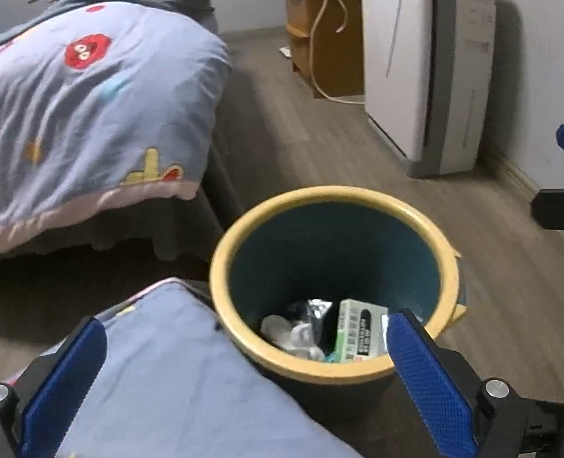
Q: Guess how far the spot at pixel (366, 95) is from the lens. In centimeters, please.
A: ~110.1 centimeters
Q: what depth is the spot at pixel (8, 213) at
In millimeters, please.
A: ~445 millimeters
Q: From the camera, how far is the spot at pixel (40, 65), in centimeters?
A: ~39.9 centimeters
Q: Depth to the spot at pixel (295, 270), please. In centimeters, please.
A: ~49.5 centimeters
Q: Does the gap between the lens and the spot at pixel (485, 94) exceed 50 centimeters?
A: yes
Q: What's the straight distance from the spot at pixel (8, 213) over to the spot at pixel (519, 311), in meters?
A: ~0.945 meters
